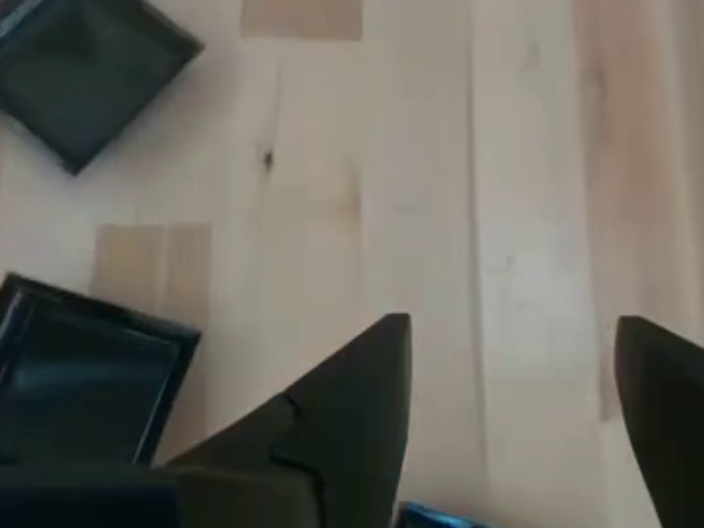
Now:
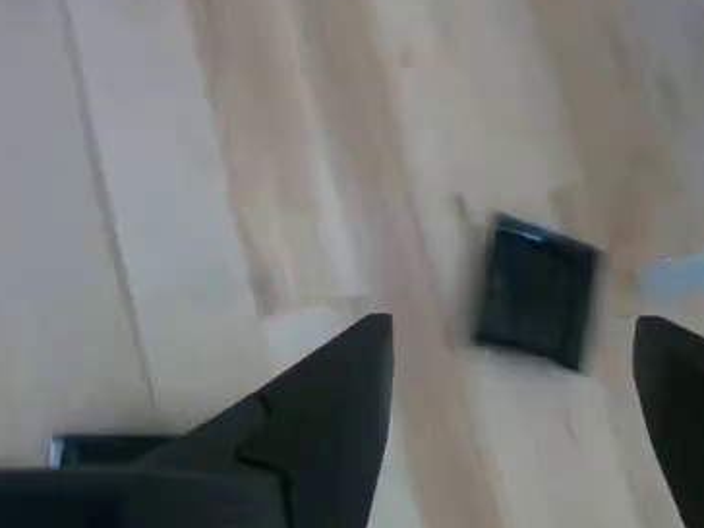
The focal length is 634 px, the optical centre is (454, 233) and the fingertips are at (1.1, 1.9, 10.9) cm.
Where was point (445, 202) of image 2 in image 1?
out of view
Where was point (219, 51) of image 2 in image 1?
[602, 138]
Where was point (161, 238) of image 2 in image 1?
[519, 318]
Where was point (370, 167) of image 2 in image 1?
out of view
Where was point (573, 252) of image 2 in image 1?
out of view
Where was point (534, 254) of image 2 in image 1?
out of view
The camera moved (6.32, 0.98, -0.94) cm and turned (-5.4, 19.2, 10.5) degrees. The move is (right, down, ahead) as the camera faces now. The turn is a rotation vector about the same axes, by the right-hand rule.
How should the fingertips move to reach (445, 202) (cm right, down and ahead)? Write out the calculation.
Match in image 1: out of view, so can't triangulate
Estimated depth ~ 30.1 cm
Right of the camera = (x - centre x) * depth / focal length = (445 - 454) * 30.1 / 634 = -0.4 cm
Down from the camera = (y - centre y) * depth / focal length = (202 - 233) * 30.1 / 634 = -1.5 cm
Offset = (right, down, depth) - fingertips = (-0.4, -1.5, 30.1) - (1.1, 1.9, 10.9) = (-1.5, -3.4, 19.2) cm
Between the fingers? no
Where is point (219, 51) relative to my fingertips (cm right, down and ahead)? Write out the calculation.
Match in image 1: (602, 138)
Lens distortion: small
Without the rotation = (602, 138) rotated by (5.4, -19.2, -10.5) degrees = (363, 72)
Parallax in x = 363 - 219 = 144 px
Pixels from centre = 363 - 454 = -91 px
Depth = (focal length * move right - pixels from centre * move ahead) / parallax = (634 * 6.32 - (-91) * (-0.94)) / 144 = (4006.88 - 85.54) / 144 = 3921.34 / 144 = 27.2 cm
Right of the camera = (x - centre x) * depth / focal length = (219 - 454) * 27.2 / 634 = -10.1 cm
Down from the camera = (y - centre y) * depth / focal length = (51 - 233) * 27.2 / 634 = -7.8 cm
Offset = (right, down, depth) - fingertips = (-10.1, -7.8, 27.2) - (1.1, 1.9, 10.9) = (-11.2, -9.7, 16.3) cm
Between the fingers? no
